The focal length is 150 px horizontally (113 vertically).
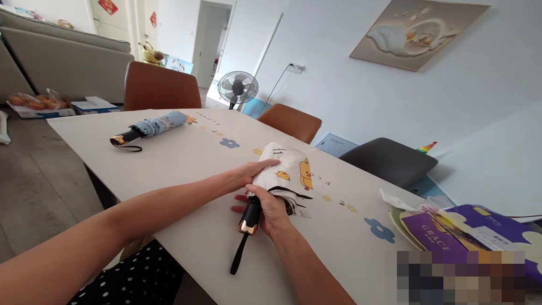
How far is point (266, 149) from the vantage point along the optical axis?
0.406 meters

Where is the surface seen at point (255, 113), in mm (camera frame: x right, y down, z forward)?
(-214, -674, 1956)

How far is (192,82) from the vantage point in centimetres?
90.0

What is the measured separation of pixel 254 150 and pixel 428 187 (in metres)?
1.540

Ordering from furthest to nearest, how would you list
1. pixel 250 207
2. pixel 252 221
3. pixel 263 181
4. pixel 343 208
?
pixel 343 208 > pixel 263 181 > pixel 250 207 > pixel 252 221

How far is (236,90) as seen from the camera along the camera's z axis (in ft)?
5.159

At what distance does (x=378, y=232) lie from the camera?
42.9 centimetres

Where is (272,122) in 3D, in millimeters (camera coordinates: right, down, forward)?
(0, -251, 981)

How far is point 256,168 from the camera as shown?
0.323 metres

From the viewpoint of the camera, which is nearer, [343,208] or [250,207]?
[250,207]

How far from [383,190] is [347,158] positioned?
78.8 cm

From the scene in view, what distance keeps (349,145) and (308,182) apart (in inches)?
64.24

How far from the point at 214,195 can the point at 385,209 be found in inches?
22.50

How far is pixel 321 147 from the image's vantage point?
1866 mm

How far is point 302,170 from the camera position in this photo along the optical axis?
0.373 meters

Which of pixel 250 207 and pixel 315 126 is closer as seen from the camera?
pixel 250 207

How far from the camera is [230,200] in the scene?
302 millimetres

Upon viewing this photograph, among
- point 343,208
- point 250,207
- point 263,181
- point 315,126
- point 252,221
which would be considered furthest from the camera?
point 315,126

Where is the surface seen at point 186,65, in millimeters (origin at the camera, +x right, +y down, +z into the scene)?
(-2086, -2872, 3436)

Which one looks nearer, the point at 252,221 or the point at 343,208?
the point at 252,221

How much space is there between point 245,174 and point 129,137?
0.330 metres

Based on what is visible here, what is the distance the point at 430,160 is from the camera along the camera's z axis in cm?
133.6

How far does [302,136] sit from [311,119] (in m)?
0.163
